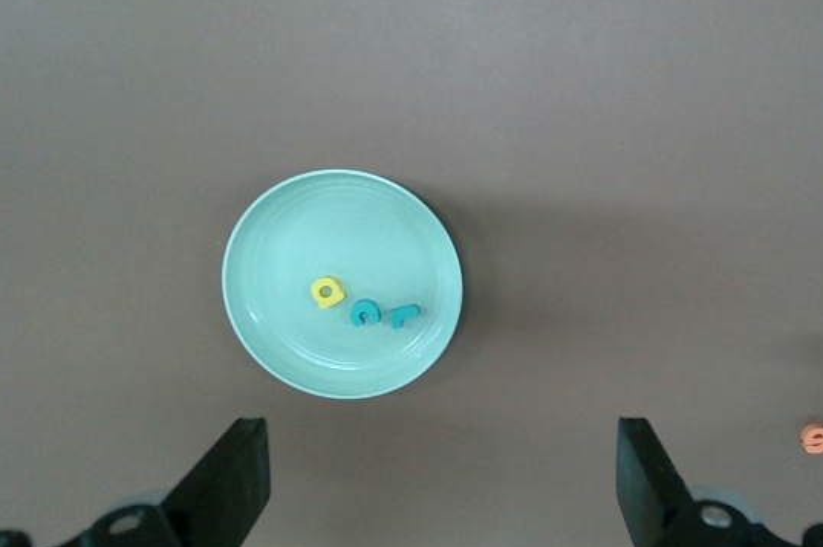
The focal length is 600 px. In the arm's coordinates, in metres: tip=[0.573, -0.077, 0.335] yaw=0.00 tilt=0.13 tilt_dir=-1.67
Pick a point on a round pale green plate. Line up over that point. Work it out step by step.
Round pale green plate: pixel (349, 226)
Spot straight below the gripper: (474, 193)
Offset right in the image ≈ -0.107 m
Offset up in the image ≈ -0.026 m
Image right, in the arm's axes = (cos(yaw), sin(yaw)) = (cos(0.00), sin(0.00)) = (1.000, 0.000)
Image up, in the arm's axes = (-sin(yaw), cos(yaw)) = (0.000, 1.000)
Move = offset right · image right + offset up · image up = -0.107 · (1.000, 0.000) + (-0.026) · (0.000, 1.000) = (-0.107, -0.026) m
New position = tip + move = (0.573, -0.077) + (-0.107, -0.026) = (0.466, -0.103) m
Length of the move = √((-0.107)² + (-0.026)²) = 0.110 m
Lined up before moving (within 0.02 m)? 0.110 ≥ 0.02, so no
